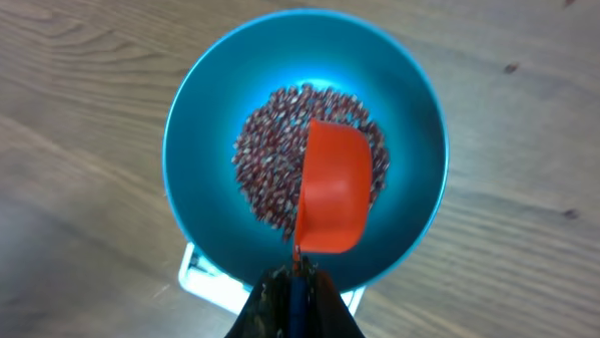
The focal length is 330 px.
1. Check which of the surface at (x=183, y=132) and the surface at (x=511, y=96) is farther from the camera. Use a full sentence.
Comparing the surface at (x=511, y=96) and the surface at (x=183, y=132), the more distant object is the surface at (x=511, y=96).
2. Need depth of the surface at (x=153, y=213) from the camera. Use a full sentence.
The distance from the camera to the surface at (x=153, y=213) is 31.1 cm.
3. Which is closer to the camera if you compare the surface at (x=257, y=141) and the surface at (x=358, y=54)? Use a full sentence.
Measured from the camera, the closer of the surface at (x=257, y=141) and the surface at (x=358, y=54) is the surface at (x=358, y=54).
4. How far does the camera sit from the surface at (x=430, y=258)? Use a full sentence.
The z-distance from the camera to the surface at (x=430, y=258) is 26.8 cm.
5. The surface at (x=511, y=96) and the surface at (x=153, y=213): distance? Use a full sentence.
The 3D distance between the surface at (x=511, y=96) and the surface at (x=153, y=213) comes to 33.2 cm.
